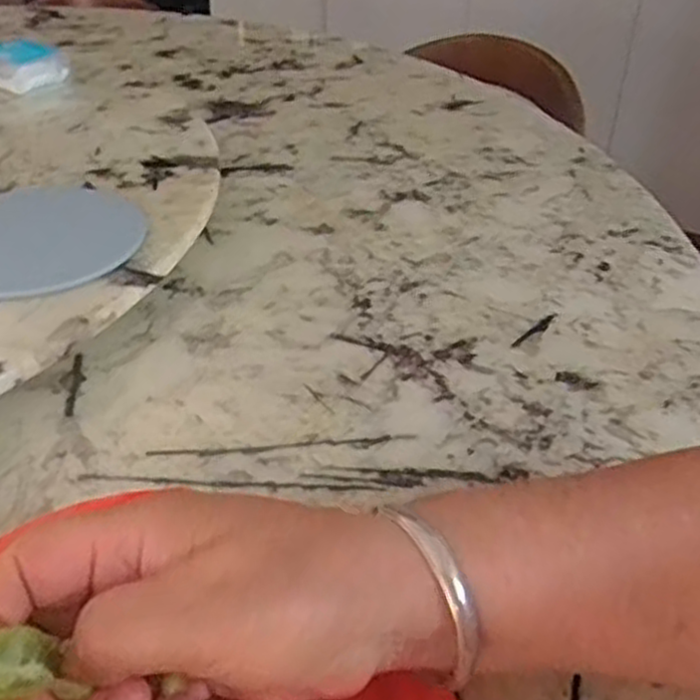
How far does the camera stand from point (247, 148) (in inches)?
29.47

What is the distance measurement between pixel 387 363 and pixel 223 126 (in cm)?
41.5

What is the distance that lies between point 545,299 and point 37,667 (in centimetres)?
40.5

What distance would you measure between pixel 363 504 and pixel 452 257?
250 mm

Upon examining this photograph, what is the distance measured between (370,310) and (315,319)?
3.9cm

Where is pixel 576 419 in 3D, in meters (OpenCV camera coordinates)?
(0.130, 0.040, 0.451)

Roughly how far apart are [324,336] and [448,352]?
8.3 cm

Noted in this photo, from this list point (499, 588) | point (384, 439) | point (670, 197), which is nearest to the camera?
point (499, 588)

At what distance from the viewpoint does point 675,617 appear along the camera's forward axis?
11.02 inches

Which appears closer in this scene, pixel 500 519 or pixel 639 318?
pixel 500 519

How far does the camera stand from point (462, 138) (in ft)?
2.48

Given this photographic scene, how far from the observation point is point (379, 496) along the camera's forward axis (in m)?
0.41

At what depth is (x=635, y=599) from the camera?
275 millimetres

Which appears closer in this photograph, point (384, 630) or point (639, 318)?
point (384, 630)

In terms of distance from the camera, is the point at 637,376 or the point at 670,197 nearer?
the point at 637,376

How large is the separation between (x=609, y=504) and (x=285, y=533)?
123 mm

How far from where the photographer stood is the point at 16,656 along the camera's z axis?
23.7cm

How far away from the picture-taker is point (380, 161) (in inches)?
28.33

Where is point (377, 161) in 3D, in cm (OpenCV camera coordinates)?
(2.6, -17.8, 72.2)

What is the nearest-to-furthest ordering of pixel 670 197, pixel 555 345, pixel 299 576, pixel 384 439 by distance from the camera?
1. pixel 299 576
2. pixel 384 439
3. pixel 555 345
4. pixel 670 197

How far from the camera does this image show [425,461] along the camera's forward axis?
42.9cm

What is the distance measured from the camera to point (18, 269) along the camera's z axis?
517 millimetres

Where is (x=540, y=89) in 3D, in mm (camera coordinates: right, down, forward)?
(237, -325, 949)
